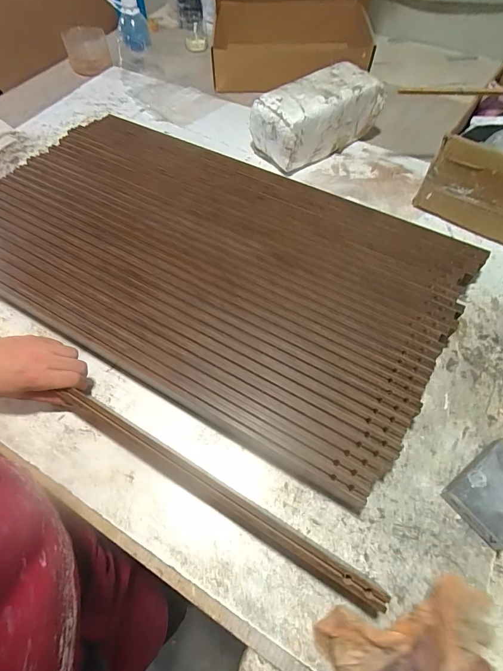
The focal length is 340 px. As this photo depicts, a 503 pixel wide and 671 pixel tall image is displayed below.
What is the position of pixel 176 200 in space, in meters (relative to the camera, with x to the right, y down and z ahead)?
(-0.126, -0.221, 0.571)

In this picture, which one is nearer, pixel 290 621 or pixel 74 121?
pixel 290 621

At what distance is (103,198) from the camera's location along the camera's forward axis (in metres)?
0.579

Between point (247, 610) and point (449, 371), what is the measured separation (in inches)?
14.91

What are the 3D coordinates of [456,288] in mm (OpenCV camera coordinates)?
(284, -63, 480)

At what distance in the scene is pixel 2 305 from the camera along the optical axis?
506 millimetres

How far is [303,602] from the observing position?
31.1 centimetres

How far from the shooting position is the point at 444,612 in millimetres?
266

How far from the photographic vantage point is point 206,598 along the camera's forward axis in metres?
0.313

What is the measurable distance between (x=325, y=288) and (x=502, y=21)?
102.7 centimetres

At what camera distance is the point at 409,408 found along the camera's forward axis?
38.3 centimetres

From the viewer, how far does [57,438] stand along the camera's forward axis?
0.392m

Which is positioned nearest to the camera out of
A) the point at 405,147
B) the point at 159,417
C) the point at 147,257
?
the point at 159,417

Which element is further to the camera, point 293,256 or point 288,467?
point 293,256

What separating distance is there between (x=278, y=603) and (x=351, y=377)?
9.76 inches

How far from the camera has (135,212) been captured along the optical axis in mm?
560

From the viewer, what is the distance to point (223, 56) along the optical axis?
795 millimetres

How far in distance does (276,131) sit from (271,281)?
0.327 meters

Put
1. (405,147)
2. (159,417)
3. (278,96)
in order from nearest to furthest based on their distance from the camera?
(159,417) → (278,96) → (405,147)

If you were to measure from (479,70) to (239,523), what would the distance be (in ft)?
3.963

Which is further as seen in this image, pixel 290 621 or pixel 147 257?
pixel 147 257

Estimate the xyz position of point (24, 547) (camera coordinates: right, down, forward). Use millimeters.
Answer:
(-139, 131, 192)

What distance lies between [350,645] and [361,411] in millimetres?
212
